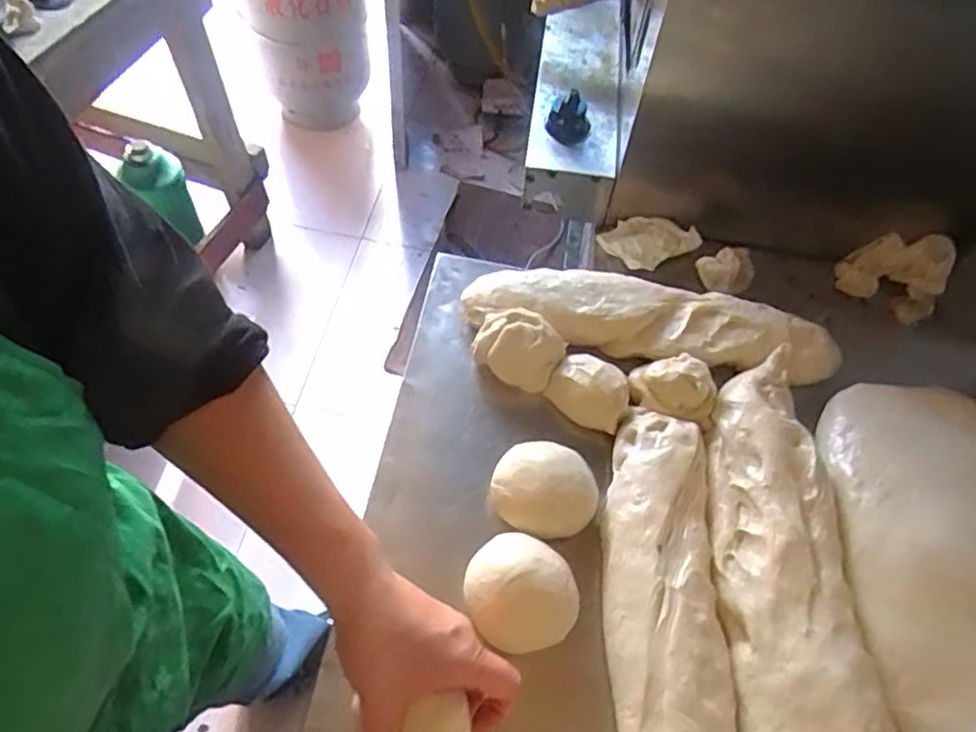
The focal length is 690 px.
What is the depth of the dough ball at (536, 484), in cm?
53.7
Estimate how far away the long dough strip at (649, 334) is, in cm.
64.0
